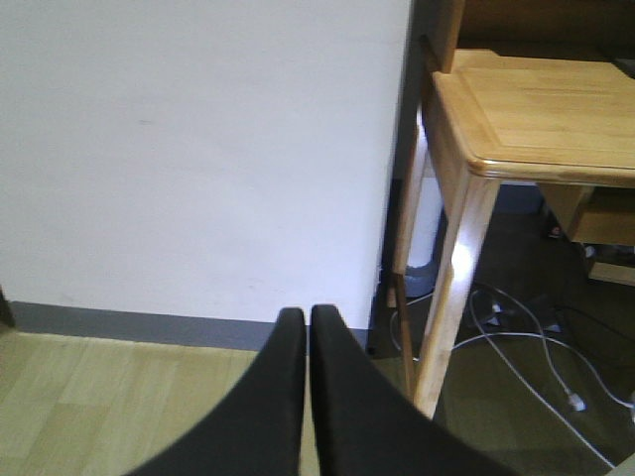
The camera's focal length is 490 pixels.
(1) Find the distance between pixel 504,163 and the camera. Roughly is fine.
Solution: 57 centimetres
(2) Compute the depth of pixel 618,362 in camera coordinates. Roughly is fine.
Solution: 127 centimetres
(3) Which of these two is further from the camera: pixel 335,163, pixel 195,295?
Solution: pixel 195,295
(4) Tell me how much more distant pixel 565,457 is than pixel 100,37. Roughly is fine.
Solution: 25 centimetres
(5) Give me the range from the camera to pixel 115,429. Roughly is fine.
Solution: 105 centimetres
(6) What is the distance between pixel 335,163 and pixel 100,37, measured point to point? Roughly is fine.
Solution: 45 centimetres
